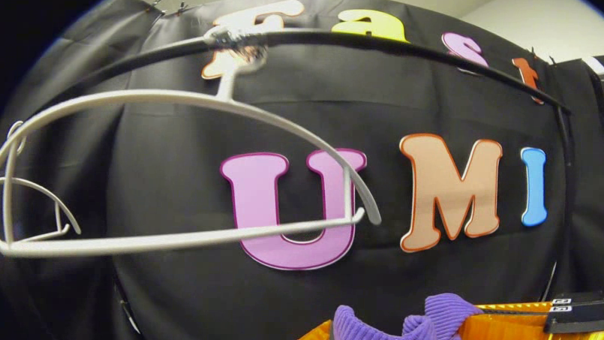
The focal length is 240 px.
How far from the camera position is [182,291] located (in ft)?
1.427

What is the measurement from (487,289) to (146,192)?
0.911 metres

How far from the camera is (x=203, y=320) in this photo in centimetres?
42.4

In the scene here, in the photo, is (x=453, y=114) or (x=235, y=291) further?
(x=453, y=114)

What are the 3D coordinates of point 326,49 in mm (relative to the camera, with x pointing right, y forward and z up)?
(48, 554, 363)

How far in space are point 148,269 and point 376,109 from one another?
0.673 meters

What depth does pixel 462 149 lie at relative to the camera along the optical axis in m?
0.502

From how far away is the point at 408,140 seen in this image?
0.464 metres

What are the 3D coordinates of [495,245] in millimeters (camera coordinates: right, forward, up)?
(502, 444, -204)

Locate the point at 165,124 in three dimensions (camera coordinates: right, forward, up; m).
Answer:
(-0.336, 0.514, 0.141)

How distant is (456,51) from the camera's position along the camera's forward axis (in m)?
0.578

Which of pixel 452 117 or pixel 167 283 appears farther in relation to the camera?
pixel 452 117

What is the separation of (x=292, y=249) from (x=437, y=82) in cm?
61.2

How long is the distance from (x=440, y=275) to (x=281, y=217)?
409 millimetres

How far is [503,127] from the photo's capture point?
515 mm

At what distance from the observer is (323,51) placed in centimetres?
55.2

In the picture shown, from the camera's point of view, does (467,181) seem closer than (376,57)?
Yes

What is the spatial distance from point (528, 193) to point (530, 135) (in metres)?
0.228

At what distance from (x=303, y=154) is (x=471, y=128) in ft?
1.472

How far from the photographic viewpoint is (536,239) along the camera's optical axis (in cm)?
43.9

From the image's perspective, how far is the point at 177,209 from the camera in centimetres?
47.6
